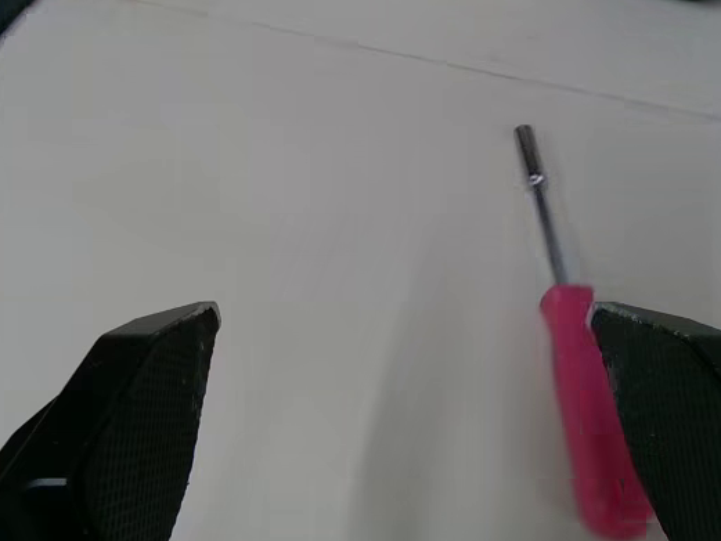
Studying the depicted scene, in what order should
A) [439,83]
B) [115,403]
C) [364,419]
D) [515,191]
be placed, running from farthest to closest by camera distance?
1. [439,83]
2. [515,191]
3. [364,419]
4. [115,403]

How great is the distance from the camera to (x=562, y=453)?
0.596ft

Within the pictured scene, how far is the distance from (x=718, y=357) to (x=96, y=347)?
0.081 meters

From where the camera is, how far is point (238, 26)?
300 millimetres

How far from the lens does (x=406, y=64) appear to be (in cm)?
28.5

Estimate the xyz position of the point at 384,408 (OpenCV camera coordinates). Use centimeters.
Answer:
(0.9, 4.8, 18.9)

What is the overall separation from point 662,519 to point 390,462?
0.112 m

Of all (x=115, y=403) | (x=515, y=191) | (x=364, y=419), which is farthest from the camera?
(x=515, y=191)

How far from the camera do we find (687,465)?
0.071m

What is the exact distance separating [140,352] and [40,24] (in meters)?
0.310

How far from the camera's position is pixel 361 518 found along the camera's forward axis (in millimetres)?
169

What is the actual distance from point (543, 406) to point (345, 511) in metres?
0.078

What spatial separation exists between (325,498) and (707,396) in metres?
0.129

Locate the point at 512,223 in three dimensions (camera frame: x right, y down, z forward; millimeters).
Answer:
(65, -20, 231)

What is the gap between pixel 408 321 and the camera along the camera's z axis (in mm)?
207

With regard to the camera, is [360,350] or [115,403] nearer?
[115,403]

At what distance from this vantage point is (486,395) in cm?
19.4

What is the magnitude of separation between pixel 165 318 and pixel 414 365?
127 millimetres

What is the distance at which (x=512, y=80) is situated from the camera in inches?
11.03

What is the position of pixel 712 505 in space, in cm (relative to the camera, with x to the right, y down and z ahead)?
(4.4, 2.9, 6.6)

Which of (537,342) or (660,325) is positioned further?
(537,342)

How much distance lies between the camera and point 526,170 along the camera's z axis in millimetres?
246

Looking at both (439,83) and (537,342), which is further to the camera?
(439,83)
